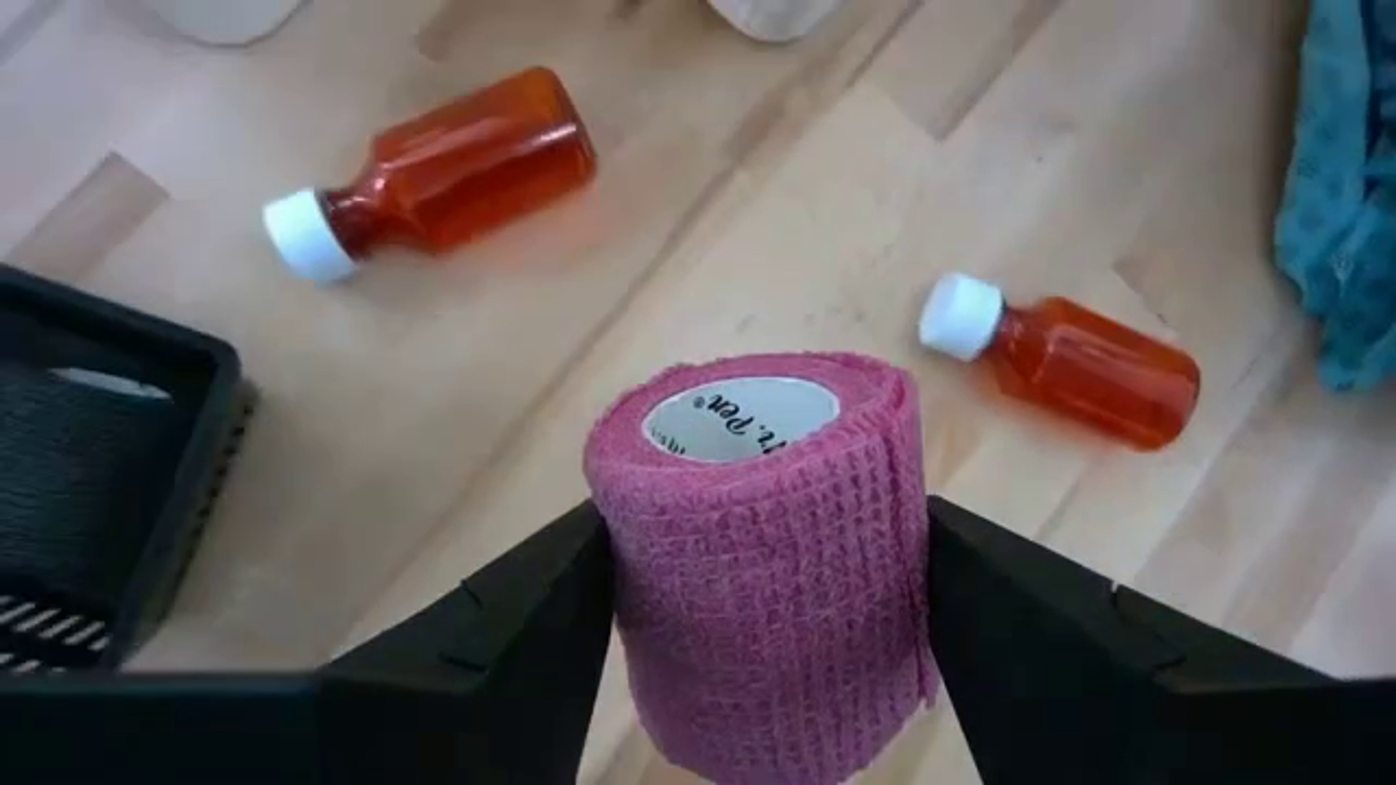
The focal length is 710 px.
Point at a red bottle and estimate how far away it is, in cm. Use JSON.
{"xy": [1082, 367], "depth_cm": 26.7}
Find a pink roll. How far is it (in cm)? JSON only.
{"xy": [773, 613], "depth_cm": 8.5}
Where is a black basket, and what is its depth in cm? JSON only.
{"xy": [66, 631], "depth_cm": 21.7}
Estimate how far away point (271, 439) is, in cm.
24.8
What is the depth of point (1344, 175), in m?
0.295
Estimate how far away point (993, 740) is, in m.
0.081
